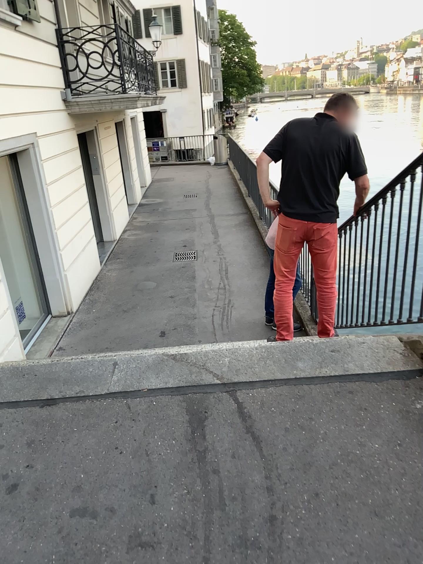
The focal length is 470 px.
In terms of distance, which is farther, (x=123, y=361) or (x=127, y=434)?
(x=123, y=361)

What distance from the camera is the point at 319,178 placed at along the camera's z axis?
9.75 ft

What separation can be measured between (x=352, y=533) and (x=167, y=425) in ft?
2.76

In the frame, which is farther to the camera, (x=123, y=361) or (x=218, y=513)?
(x=123, y=361)

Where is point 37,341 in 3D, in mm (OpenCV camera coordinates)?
(-1851, 647, 4969)

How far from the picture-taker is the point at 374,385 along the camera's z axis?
7.05ft

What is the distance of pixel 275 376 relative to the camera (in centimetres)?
227

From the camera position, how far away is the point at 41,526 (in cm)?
159

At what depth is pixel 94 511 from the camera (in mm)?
1622

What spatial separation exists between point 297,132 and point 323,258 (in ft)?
2.74

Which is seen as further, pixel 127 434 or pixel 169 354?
pixel 169 354

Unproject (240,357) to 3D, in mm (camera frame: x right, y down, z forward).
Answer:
(143, 394, 2414)

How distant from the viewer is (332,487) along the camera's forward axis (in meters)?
1.65

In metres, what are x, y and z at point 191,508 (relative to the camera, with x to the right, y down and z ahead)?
(-0.07, 0.78, 1.60)

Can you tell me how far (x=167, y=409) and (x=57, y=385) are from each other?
61 cm

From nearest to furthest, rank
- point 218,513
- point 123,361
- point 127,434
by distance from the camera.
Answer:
point 218,513, point 127,434, point 123,361

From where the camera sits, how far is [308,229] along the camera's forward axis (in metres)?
3.09

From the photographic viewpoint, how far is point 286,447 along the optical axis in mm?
1839

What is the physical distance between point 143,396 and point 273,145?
5.93ft

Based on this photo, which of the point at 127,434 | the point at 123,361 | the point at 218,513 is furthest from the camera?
the point at 123,361

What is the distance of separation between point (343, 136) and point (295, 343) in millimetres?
1376

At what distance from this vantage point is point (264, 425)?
6.45 feet

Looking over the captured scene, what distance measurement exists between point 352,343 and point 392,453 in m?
0.77
